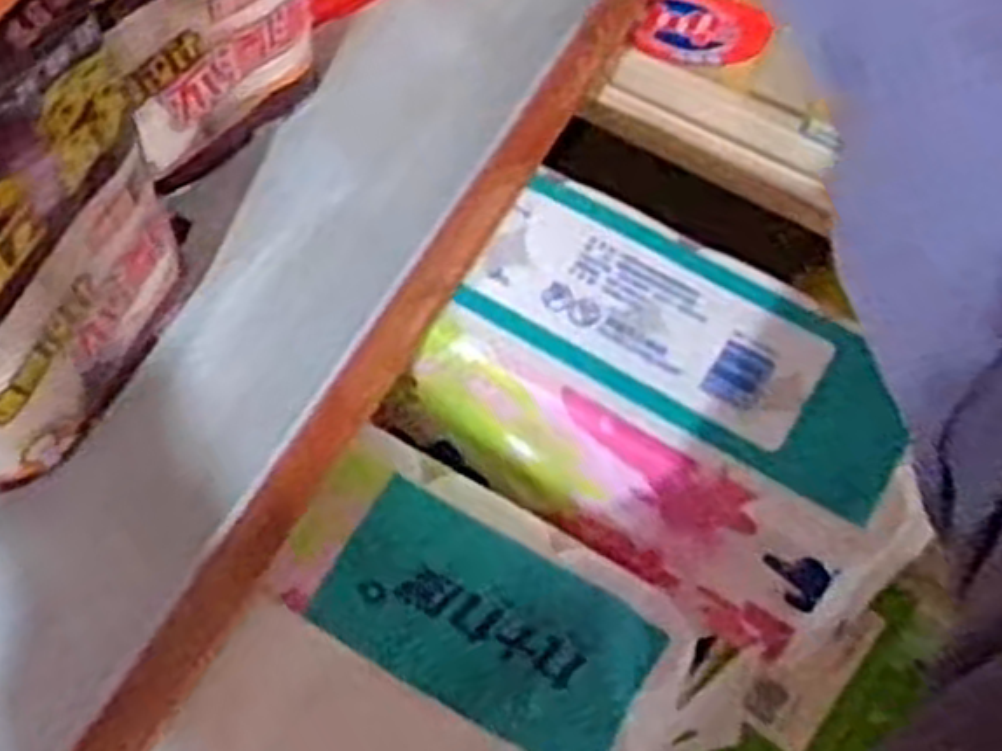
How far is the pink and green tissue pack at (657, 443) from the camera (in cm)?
66.6
